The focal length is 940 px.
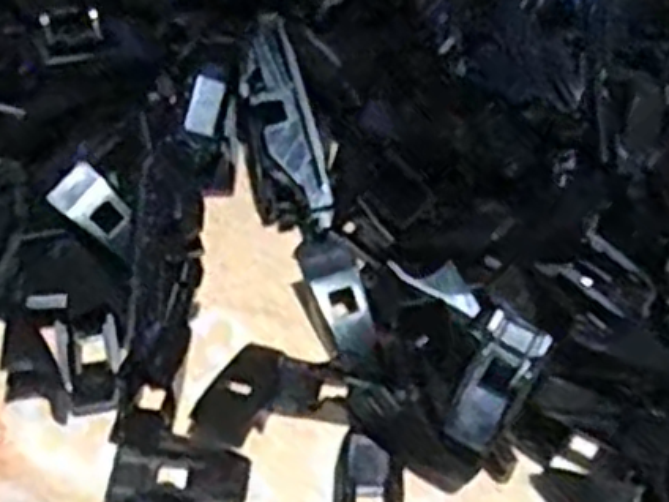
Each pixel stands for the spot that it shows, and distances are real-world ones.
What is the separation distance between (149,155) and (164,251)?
0.047m

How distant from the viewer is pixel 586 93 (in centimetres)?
31.4

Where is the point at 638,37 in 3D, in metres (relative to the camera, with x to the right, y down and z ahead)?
(0.104, -0.073, 0.316)

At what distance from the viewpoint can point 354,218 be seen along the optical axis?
0.323 meters

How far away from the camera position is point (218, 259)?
332 millimetres

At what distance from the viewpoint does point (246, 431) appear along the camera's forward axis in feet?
0.961

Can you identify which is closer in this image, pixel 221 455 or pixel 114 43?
pixel 221 455

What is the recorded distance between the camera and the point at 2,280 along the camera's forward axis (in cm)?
31.8

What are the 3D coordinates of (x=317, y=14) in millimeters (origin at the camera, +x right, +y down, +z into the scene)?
(-6, -86, 344)

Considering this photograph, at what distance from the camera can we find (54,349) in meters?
0.303

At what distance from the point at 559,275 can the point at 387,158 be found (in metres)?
0.072

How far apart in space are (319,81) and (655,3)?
0.392 ft

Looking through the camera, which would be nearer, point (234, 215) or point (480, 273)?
point (480, 273)

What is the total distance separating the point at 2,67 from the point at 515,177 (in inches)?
7.21

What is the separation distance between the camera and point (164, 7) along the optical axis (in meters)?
0.340

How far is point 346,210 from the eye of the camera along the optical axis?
32.4 centimetres

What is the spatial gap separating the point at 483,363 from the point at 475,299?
0.028 m

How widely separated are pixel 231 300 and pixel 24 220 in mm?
75

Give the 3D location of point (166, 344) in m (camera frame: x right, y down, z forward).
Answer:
(-0.053, 0.029, 0.297)

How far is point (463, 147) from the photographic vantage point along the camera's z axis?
322 mm

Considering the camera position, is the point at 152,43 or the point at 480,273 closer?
the point at 480,273
